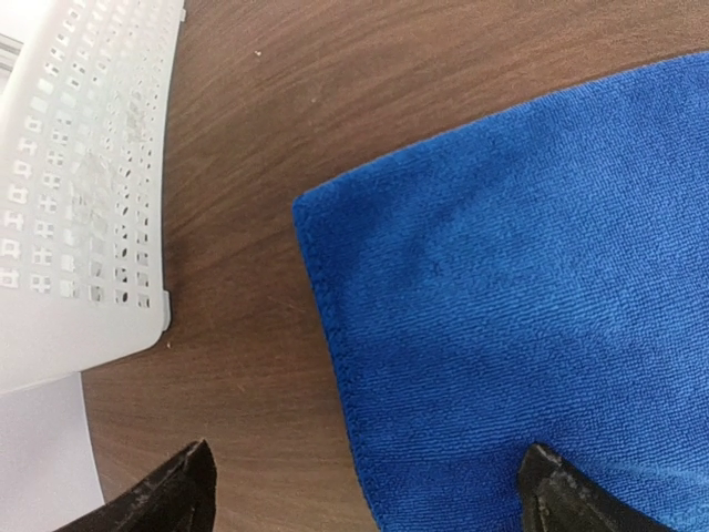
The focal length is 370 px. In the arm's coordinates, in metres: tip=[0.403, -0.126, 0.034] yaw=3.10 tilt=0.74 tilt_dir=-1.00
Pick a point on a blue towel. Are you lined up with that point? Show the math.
Blue towel: at (507, 270)
Spot straight below the gripper: (396, 451)
Error right in the image ~ 0.035 m
Error up in the image ~ 0.055 m
Image right, in the arm's axes = (cos(yaw), sin(yaw)) = (cos(3.10), sin(3.10)) = (-0.999, 0.042)
Image up, in the arm's axes = (-sin(yaw), cos(yaw)) = (-0.042, -0.999)
Move = error right * image right + error up * image up = 0.035 * (-0.999, 0.042) + 0.055 * (-0.042, -0.999) = (-0.037, -0.053) m
Goal = tip + move = (0.403, -0.126) + (-0.037, -0.053) = (0.366, -0.179) m
Distance to move = sqrt((-0.037)**2 + (-0.053)**2) = 0.065 m
Lined up (within 0.02 m)? 0.065 >= 0.02, so no
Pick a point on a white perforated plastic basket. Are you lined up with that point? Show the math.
White perforated plastic basket: at (84, 305)
Spot straight below the gripper: (396, 451)
Error right in the image ~ -0.110 m
Error up in the image ~ 0.045 m
Image right, in the arm's axes = (cos(yaw), sin(yaw)) = (cos(3.10), sin(3.10)) = (-0.999, 0.042)
Image up, in the arm's axes = (-sin(yaw), cos(yaw)) = (-0.042, -0.999)
Move = error right * image right + error up * image up = -0.110 * (-0.999, 0.042) + 0.045 * (-0.042, -0.999) = (0.108, -0.050) m
Goal = tip + move = (0.403, -0.126) + (0.108, -0.050) = (0.511, -0.176) m
Distance to move = sqrt(0.108**2 + (-0.050)**2) = 0.119 m
Lined up (within 0.02 m)? 0.119 >= 0.02, so no
